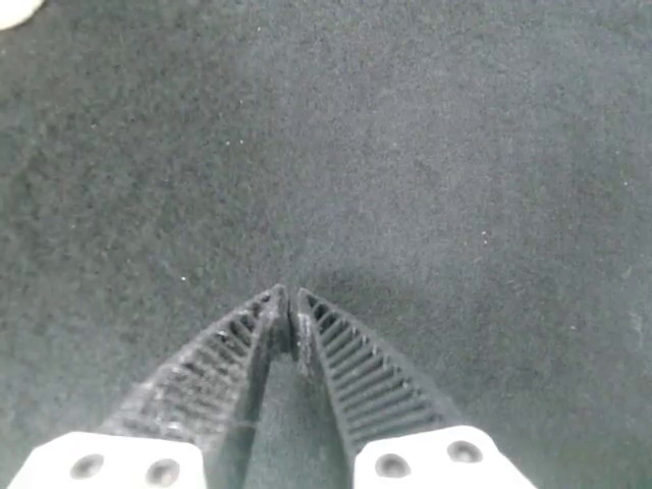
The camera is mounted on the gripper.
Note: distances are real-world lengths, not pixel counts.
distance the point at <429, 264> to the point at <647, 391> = 7.9 cm
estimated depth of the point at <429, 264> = 14.2 cm
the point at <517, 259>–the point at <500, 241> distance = 0.7 cm
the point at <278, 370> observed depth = 13.1 cm
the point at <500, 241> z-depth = 14.6 cm
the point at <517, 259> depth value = 14.6 cm
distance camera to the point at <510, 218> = 14.8 cm
